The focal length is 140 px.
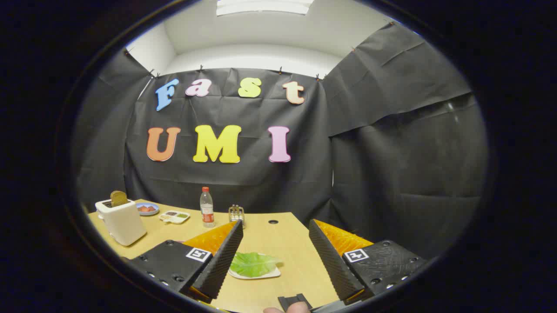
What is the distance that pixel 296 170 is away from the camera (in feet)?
3.571

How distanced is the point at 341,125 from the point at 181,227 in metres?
1.252

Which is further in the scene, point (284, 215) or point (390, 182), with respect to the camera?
point (284, 215)

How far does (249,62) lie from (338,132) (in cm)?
120.8

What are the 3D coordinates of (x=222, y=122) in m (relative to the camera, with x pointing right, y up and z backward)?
(-0.465, 0.323, -0.983)

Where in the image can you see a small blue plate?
(148,209)

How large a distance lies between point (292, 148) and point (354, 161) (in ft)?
1.590

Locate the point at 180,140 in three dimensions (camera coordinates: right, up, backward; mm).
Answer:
(-792, 165, -864)

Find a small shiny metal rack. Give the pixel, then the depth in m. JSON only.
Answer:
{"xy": [236, 214], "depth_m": 0.596}

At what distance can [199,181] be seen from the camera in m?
0.879

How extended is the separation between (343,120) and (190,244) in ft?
3.563

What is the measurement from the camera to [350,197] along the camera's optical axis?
0.819 m

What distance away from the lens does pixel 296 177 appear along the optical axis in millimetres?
1080

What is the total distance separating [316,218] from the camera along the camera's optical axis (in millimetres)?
1035

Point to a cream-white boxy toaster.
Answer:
[122, 222]

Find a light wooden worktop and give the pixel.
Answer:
(300, 269)

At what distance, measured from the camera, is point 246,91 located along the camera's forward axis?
1055mm

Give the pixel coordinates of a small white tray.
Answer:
(272,274)

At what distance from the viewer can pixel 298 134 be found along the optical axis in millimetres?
1103

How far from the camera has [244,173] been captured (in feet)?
3.247

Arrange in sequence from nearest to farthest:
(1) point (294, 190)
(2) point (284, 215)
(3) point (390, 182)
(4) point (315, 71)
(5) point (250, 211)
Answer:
(3) point (390, 182) → (2) point (284, 215) → (5) point (250, 211) → (1) point (294, 190) → (4) point (315, 71)

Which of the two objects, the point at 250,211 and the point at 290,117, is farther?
the point at 290,117

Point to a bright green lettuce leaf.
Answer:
[252,264]
